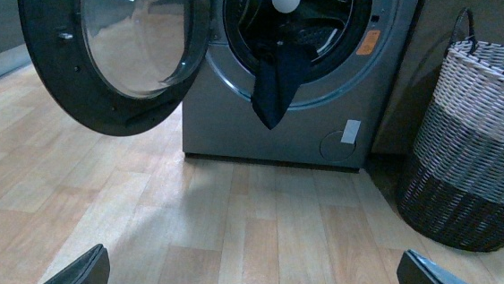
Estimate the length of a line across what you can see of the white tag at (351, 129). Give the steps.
Physical span ≈ 7.2 cm
Opposite edges: (347, 142), (354, 120)
Span in pixels = √((354 − 347)² + (142 − 120)²) = 23 px
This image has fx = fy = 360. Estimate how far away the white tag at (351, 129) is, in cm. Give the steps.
Depth = focal length × physical span / span in pixels = 360 × 7.2 / 23 = 112.7 cm
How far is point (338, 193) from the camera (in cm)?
110.6
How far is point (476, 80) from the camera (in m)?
0.780
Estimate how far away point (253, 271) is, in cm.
81.1
